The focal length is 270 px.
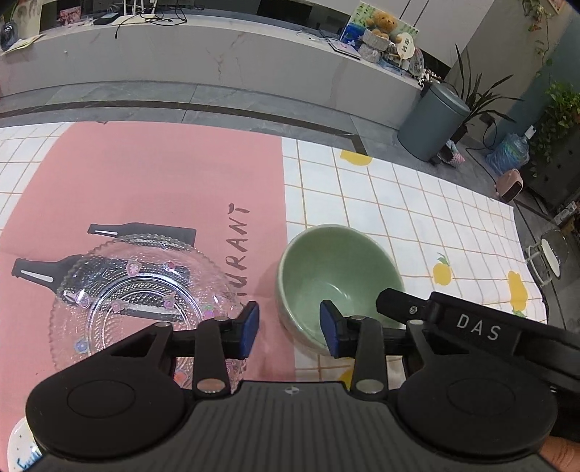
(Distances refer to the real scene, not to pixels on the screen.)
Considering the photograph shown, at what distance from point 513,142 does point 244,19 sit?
213.3 centimetres

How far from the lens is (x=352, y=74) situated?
1096 millimetres

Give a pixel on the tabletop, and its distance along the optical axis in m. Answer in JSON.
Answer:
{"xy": [416, 203], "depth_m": 0.351}

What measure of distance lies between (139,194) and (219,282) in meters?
0.119

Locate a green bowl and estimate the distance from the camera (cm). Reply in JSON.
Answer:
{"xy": [336, 286], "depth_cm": 21.4}

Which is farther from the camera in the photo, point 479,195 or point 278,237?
point 479,195

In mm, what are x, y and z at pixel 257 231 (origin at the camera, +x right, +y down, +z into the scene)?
(-31, -11, 246)

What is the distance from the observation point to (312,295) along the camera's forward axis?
0.207 meters

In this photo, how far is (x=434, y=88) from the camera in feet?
3.410

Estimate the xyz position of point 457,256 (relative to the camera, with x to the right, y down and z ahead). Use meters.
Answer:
(0.230, 0.019, 0.324)

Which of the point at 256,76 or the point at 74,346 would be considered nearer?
the point at 74,346

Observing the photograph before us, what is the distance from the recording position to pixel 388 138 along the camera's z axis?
51.05 inches

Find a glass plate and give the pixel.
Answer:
[141, 294]

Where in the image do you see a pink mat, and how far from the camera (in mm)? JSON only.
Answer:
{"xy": [163, 174], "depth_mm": 247}

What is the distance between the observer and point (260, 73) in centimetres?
107.2

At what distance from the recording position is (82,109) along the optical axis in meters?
0.797

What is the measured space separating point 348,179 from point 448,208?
0.186 m

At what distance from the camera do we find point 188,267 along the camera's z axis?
0.206 m

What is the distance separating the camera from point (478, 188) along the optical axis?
1415 millimetres

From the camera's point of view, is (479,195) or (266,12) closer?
(479,195)
